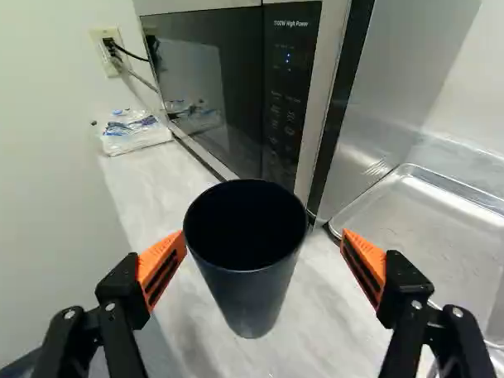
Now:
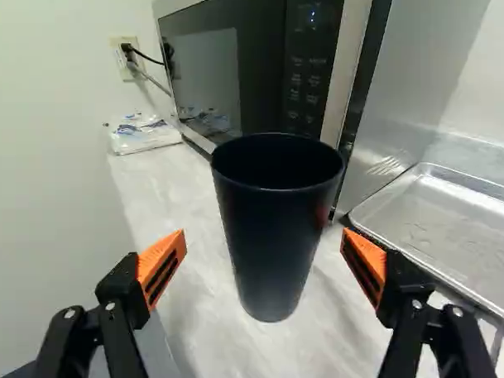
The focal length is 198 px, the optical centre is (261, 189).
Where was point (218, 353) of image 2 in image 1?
[210, 353]
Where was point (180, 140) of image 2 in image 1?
[170, 138]
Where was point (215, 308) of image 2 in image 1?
[207, 313]
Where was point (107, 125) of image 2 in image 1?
[94, 123]
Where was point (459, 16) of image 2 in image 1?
[443, 33]
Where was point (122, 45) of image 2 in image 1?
[104, 40]
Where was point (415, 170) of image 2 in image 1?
[399, 171]
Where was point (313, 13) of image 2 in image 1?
[288, 55]
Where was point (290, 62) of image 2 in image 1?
[270, 93]
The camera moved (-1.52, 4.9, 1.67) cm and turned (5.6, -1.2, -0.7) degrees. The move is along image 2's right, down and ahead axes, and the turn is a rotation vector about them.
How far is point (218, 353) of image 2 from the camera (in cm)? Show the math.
Match in image 1: (210, 353)
Lens distortion: small
Corrected for the turn = (210, 353) rotated by (-5.6, 1.2, 0.7) degrees = (208, 387)
Parallax in y = 387 - 353 = 34 px
Pixels from centre = 387 - 189 = 198 px
Depth = (focal length * move down - pixels from centre * move ahead) / parallax = (198 * 4.9 - 198 * 1.67) / 34 = (970.2 - 330.66) / 34 = 639.54 / 34 = 18.8 cm
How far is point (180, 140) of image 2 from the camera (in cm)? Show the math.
Match in image 1: (170, 138)
Lens distortion: small
Corrected for the turn = (170, 138) rotated by (-5.6, 1.2, 0.7) degrees = (177, 158)
Parallax in y = 158 - 140 = 18 px
Pixels from centre = 158 - 189 = -31 px
Depth = (focal length * move down - pixels from centre * move ahead) / parallax = (198 * 4.9 - (-31) * 1.67) / 18 = (970.2 - (-51.77)) / 18 = 1021.97 / 18 = 56.8 cm
